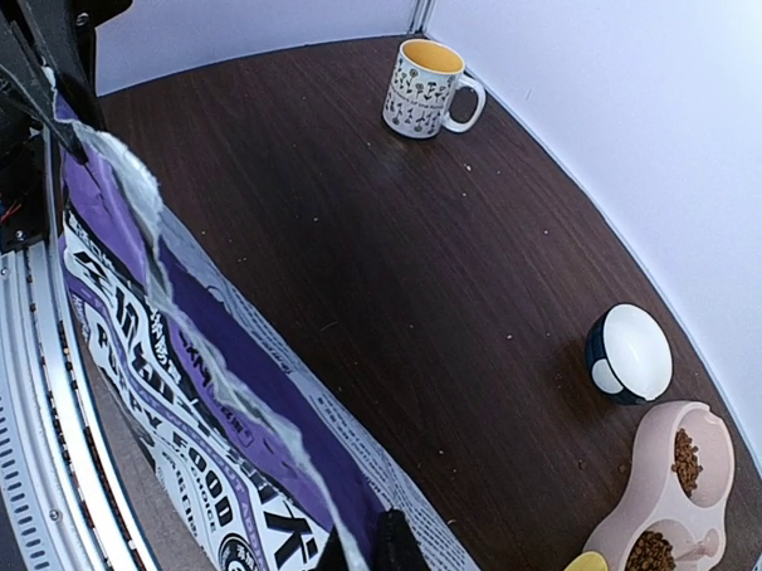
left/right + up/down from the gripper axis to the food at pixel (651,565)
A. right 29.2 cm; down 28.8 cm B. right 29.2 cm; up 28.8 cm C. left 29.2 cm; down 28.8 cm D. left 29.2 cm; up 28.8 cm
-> A
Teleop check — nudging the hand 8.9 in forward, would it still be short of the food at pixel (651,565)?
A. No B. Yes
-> A
